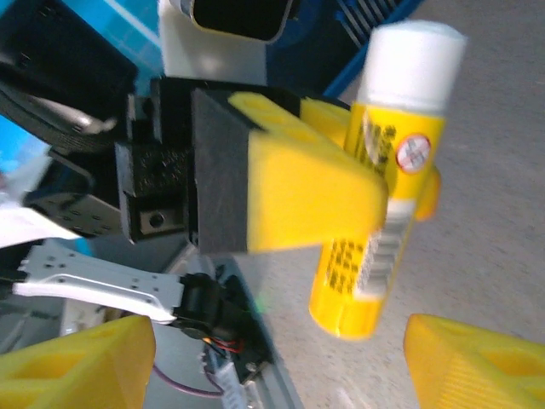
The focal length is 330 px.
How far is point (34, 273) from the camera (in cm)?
38.9
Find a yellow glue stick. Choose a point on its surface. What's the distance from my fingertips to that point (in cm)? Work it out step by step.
Where the fingertips would meet: at (278, 331), depth ≈ 9.3 cm
Yellow glue stick: at (413, 60), depth ≈ 7.7 cm
Ahead = object depth − fingertip depth = 7.7 − 9.3 = -1.6 cm
Right of the fingertips ≈ 3.1 cm
Down from the fingertips ≈ -6.9 cm
Straight-line distance = √(ahead² + right² + down²) = √((-1.6)² + 3.1² + (-6.9)²) = 7.7 cm
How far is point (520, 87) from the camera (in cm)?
44.8
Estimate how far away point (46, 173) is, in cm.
25.3
